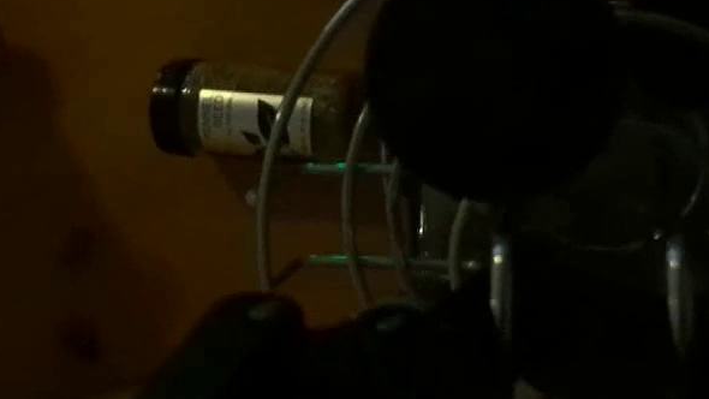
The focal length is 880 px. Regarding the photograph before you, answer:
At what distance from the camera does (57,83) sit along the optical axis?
0.453 m

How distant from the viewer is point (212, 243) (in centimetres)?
44.9

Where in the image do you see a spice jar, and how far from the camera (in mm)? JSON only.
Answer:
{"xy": [244, 111], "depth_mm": 377}

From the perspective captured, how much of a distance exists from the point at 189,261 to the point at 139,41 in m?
0.114

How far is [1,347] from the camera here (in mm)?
507

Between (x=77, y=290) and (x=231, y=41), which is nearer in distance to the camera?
(x=231, y=41)

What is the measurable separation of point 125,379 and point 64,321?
0.047 metres

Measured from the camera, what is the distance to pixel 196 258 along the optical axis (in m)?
0.454

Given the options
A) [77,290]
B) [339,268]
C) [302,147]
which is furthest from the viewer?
[77,290]

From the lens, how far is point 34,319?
0.495 m

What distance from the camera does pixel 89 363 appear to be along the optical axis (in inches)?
19.36

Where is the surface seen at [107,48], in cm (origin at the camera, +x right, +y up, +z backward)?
(-12.3, 7.6, -43.9)

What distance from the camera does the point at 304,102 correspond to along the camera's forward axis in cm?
36.8

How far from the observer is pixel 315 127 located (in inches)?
14.49

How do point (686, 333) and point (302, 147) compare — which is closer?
point (686, 333)

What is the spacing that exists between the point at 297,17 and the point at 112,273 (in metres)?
0.174

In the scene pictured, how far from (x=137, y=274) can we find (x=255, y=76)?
14.2 centimetres

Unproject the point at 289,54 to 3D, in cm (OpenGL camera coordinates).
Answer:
(-3.1, 6.8, -41.1)
